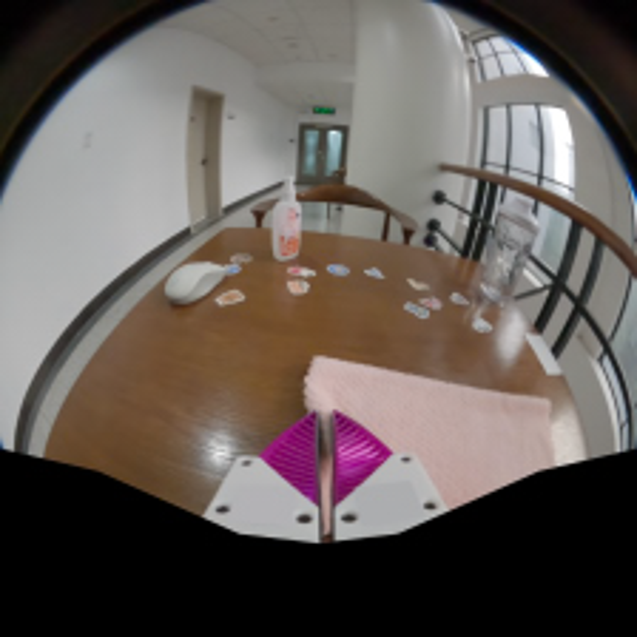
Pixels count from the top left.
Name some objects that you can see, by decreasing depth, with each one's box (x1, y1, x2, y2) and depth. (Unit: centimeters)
1. wooden chair: [250, 185, 418, 245], 107.4 cm
2. clear plastic bottle: [273, 176, 301, 262], 38.7 cm
3. small colorful sticker: [287, 279, 310, 296], 36.6 cm
4. small colorful sticker: [421, 296, 444, 310], 36.5 cm
5. small colorful sticker: [404, 301, 429, 318], 34.8 cm
6. small colorful sticker: [216, 290, 245, 307], 33.7 cm
7. small colorful sticker: [472, 318, 492, 333], 32.7 cm
8. clear plastic bottle: [481, 199, 540, 304], 31.0 cm
9. white computer mouse: [165, 262, 225, 304], 30.5 cm
10. pink cloth: [304, 355, 555, 509], 16.5 cm

